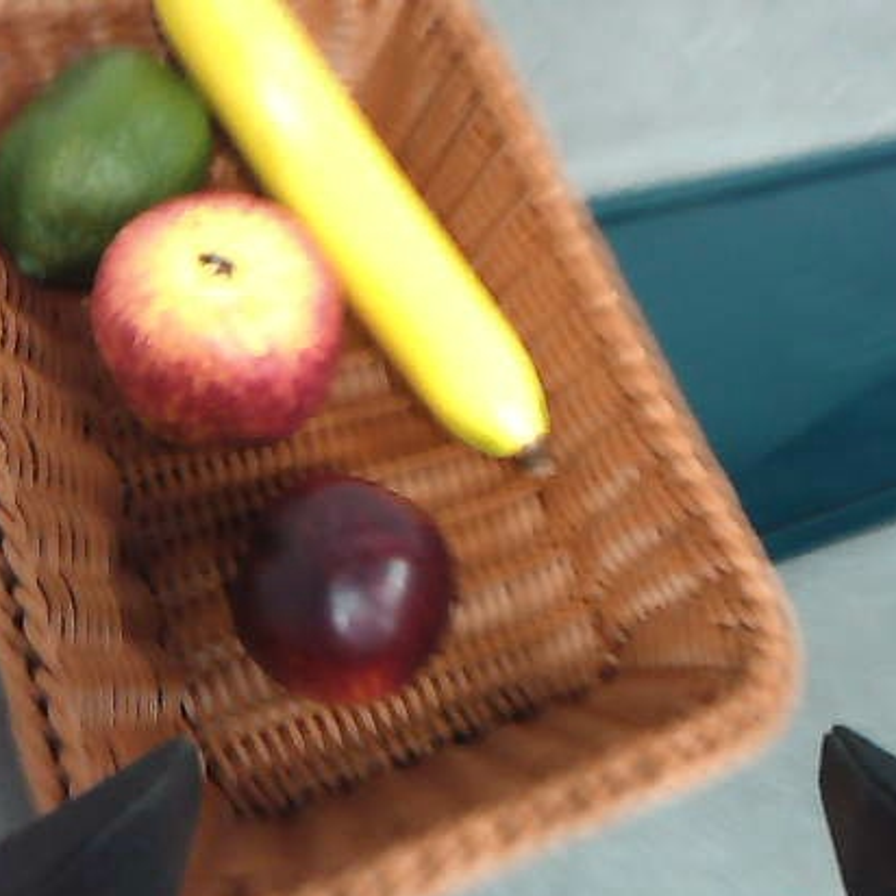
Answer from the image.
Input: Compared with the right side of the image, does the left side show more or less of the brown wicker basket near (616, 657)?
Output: Less.
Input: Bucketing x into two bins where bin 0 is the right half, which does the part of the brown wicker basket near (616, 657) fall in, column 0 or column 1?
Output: Column 0.
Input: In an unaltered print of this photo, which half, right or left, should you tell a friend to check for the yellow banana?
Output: Left.
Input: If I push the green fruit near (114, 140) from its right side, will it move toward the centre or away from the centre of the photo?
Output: Away from the centre.
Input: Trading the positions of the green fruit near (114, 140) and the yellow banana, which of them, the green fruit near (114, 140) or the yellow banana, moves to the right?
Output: The green fruit.
